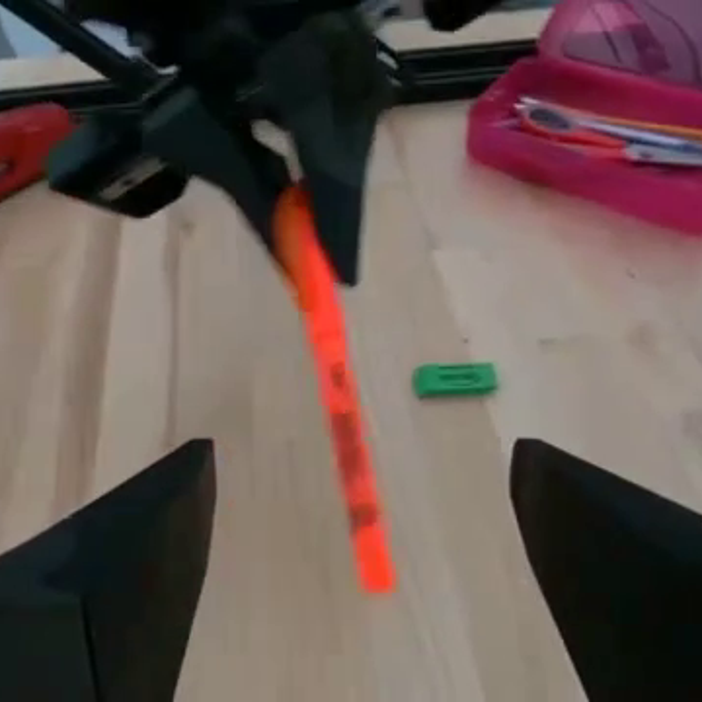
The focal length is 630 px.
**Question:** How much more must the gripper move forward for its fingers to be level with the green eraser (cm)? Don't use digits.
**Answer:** twenty-six centimetres

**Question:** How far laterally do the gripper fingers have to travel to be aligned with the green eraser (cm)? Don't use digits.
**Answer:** right eight centimetres

